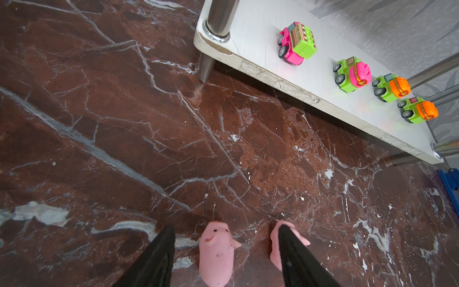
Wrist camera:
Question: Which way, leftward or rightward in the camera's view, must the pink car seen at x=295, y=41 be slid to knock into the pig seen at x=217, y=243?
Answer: Leftward

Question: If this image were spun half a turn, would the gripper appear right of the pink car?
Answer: Yes

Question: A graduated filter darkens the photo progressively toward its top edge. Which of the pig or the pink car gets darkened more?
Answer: The pink car

